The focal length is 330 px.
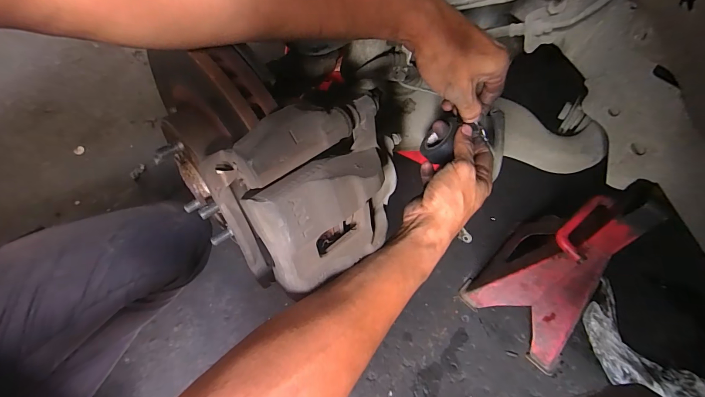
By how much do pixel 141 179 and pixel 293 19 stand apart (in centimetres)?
77.7

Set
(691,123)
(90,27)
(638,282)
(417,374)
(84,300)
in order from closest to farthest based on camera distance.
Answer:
(90,27)
(691,123)
(84,300)
(417,374)
(638,282)

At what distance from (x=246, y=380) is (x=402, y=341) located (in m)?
0.472

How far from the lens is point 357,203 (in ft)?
0.889

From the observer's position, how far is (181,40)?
227mm

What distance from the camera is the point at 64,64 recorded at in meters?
1.084

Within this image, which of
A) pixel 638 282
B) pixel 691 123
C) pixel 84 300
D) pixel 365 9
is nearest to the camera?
pixel 365 9

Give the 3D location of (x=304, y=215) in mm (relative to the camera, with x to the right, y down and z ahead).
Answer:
(-35, 12, 249)

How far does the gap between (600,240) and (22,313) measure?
73.8cm

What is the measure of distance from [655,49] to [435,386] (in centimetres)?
56.9

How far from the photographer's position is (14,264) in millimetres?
396

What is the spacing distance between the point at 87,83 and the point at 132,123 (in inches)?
9.74

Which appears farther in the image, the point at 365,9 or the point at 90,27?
the point at 365,9

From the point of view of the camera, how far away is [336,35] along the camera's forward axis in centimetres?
27.2

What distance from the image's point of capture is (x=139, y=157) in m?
0.875

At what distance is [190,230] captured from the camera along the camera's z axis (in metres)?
0.502

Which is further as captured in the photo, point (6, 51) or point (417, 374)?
point (6, 51)

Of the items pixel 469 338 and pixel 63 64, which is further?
pixel 63 64

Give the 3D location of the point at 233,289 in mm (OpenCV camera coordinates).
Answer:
(-246, 188, 692)

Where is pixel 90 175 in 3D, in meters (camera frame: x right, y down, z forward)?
(-0.665, -0.059, 0.850)

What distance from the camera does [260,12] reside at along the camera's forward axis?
0.741ft

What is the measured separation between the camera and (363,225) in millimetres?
312

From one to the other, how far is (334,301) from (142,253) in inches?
12.99
